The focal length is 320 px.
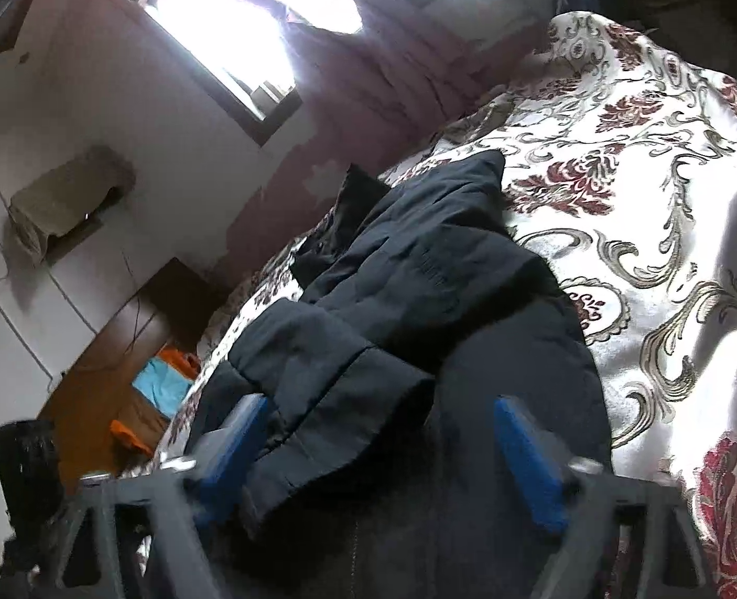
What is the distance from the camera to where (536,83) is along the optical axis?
70.9 cm

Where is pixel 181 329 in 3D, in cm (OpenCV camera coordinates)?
(-95.3, 14.5, 144.7)

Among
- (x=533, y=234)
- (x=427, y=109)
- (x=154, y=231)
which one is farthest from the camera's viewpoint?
(x=154, y=231)

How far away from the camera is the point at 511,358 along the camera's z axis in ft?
0.430

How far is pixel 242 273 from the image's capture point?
1.685 metres

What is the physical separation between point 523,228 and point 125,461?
1.502m

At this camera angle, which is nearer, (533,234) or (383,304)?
(383,304)

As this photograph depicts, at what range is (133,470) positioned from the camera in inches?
32.85

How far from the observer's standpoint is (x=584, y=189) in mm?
265

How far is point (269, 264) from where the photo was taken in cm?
130.7

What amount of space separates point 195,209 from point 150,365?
82.7 centimetres

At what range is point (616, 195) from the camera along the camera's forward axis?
22.3cm

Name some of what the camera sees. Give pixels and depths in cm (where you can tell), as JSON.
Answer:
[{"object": "brown wooden floor", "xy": [104, 368], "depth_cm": 105.5}, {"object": "bright window", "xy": [230, 37]}]

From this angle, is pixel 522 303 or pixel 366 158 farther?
pixel 366 158

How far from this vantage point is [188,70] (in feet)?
3.444

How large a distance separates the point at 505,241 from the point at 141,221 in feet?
6.700

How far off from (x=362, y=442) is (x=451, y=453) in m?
0.039

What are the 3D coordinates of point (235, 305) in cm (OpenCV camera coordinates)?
(-63.6, 2.6, 146.0)
